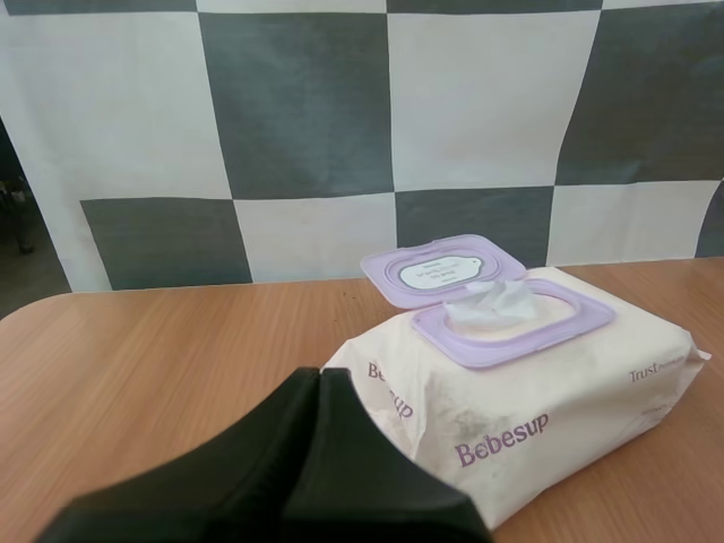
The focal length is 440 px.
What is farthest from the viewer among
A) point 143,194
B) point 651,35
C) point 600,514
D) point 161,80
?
point 143,194

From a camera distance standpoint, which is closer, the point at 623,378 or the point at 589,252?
the point at 623,378

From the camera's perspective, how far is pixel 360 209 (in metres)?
0.43

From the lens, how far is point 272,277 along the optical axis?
46.3 cm

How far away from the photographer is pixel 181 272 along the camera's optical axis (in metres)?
0.46

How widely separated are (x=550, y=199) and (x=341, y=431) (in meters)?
0.39

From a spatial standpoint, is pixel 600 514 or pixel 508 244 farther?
pixel 508 244

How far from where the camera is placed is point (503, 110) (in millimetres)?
376

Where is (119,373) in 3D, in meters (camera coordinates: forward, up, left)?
(0.345, -0.082, 0.198)

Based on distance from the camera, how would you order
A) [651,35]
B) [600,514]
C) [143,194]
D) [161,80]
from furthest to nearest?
[143,194], [161,80], [651,35], [600,514]

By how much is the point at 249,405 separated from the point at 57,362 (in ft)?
0.60

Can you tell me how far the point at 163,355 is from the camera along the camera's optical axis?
362 millimetres

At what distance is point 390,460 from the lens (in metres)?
0.07

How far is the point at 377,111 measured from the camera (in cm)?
38.4

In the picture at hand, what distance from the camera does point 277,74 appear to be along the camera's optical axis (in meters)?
0.37

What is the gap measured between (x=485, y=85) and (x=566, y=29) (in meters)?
0.07

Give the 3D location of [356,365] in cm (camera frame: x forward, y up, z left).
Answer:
(25.4, -5.5, 0.8)

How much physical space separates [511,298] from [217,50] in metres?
0.30

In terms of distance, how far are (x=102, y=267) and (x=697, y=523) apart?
0.53 metres

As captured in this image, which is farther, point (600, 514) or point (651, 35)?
point (651, 35)

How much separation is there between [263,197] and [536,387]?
0.30 metres

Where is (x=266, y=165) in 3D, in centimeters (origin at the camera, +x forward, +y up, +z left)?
(40.5, 9.7, 9.5)

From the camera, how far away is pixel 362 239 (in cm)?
43.9
